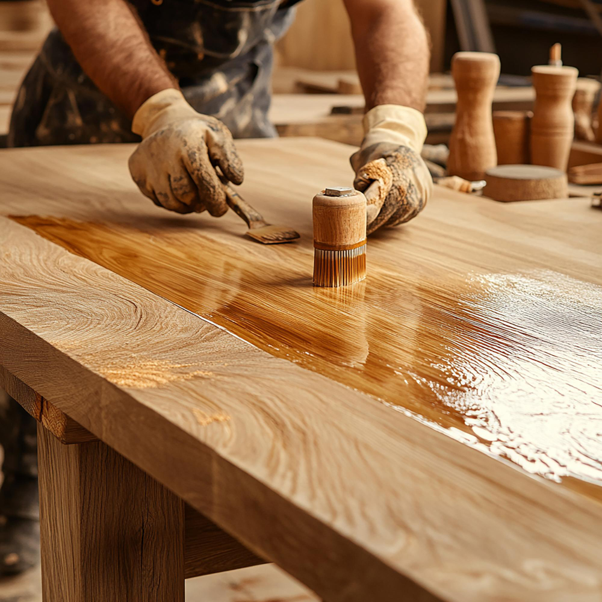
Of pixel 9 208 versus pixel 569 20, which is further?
pixel 569 20

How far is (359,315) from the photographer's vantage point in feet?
3.23

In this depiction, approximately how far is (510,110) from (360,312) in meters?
2.99

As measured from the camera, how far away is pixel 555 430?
27.8 inches

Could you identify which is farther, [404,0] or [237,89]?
[237,89]

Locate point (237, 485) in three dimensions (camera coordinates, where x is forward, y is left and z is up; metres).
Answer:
(0.62, 0.05, -0.15)

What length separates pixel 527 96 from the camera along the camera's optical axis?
385 cm

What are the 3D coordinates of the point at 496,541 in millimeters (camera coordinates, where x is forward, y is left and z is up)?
(533, -136, -168)

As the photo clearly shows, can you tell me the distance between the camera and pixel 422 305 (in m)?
1.03

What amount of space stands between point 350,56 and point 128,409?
4.84 m

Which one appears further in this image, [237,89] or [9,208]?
[237,89]

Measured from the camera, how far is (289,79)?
4.72m

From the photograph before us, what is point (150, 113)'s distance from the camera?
5.02ft

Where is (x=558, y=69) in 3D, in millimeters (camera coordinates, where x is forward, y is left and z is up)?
(1990, -670, 603)

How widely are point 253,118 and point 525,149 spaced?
0.88 metres

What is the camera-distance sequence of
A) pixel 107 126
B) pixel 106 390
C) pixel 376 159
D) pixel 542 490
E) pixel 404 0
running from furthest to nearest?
pixel 107 126
pixel 404 0
pixel 376 159
pixel 106 390
pixel 542 490

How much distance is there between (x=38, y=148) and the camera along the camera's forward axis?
207cm

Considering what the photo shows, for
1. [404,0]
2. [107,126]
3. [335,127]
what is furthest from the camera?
[335,127]

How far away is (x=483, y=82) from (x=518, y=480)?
5.00 feet

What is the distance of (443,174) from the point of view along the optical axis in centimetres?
216

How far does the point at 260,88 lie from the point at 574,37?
3489mm

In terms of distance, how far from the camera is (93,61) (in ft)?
5.28

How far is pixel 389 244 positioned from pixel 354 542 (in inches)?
33.1
